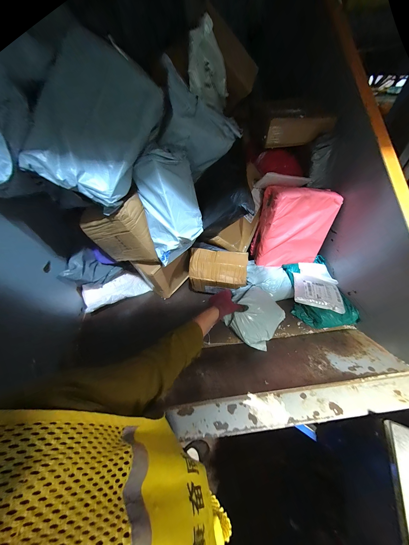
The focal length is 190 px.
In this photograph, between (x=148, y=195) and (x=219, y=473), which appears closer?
(x=148, y=195)

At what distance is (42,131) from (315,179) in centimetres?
81.3

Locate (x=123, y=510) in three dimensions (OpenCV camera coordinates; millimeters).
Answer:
(-74, 217, 171)

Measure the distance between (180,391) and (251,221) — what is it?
2.026 feet

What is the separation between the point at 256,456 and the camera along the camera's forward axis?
0.972 metres

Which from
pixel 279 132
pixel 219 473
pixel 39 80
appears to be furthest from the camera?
pixel 219 473

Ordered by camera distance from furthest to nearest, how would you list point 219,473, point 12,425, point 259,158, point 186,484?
point 219,473 → point 259,158 → point 186,484 → point 12,425

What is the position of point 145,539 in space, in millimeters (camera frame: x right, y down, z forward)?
(-53, 239, 167)

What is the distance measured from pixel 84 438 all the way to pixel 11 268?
64.7 centimetres

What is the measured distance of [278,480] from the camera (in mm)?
856

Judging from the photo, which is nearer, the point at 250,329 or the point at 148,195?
the point at 148,195

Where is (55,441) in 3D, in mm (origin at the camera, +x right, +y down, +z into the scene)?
(-130, 148, 164)

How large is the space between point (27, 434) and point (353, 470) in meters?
1.131

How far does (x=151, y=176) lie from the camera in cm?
47.8

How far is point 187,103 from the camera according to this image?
46.4 centimetres

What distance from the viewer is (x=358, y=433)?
0.793 metres

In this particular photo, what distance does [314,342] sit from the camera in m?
0.603

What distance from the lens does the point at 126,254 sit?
62.7cm

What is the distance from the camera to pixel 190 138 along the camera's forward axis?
525 millimetres

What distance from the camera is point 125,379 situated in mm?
275

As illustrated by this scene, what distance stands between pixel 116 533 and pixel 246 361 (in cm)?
45.4

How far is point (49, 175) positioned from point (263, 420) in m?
0.742

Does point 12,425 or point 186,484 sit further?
point 186,484
